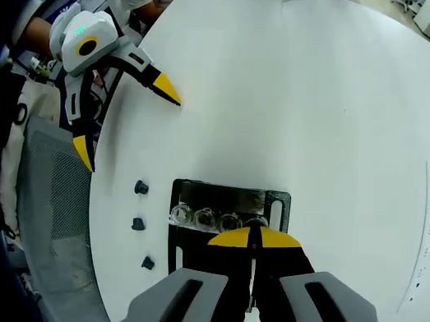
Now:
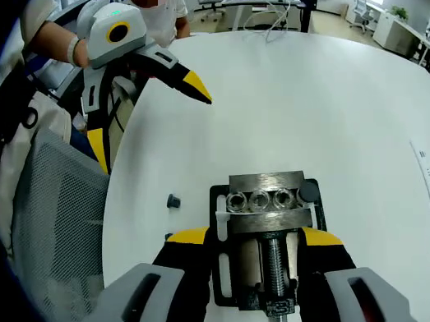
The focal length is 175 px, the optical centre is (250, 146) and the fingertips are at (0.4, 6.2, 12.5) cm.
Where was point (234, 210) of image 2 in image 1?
[179, 220]
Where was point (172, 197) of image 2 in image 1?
[141, 184]
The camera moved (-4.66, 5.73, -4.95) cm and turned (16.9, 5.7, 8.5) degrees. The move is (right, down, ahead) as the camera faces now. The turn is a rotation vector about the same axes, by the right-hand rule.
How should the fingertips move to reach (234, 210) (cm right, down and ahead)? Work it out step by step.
Match in image 1: (179, 220)
Lens distortion: too large to triangulate
Depth ≈ 15.4 cm
Right of the camera ≈ -1.5 cm
Down from the camera ≈ 5.9 cm
Offset = (right, down, depth) − fingertips = (-1.5, 5.9, 15.4) − (0.4, 6.2, 12.5) = (-1.9, -0.3, 2.9) cm
Would the fingertips close on that exact spot? no
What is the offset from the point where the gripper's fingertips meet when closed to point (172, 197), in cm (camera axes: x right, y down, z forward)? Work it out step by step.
Match in image 1: (141, 184)
Lens distortion: too large to triangulate
Depth ≈ 19.8 cm
Right of the camera ≈ -9.8 cm
Down from the camera ≈ 6.4 cm
Offset = (right, down, depth) − fingertips = (-9.8, 6.4, 19.8) − (0.4, 6.2, 12.5) = (-10.2, 0.2, 7.3) cm
Would the fingertips close on that exact spot? no
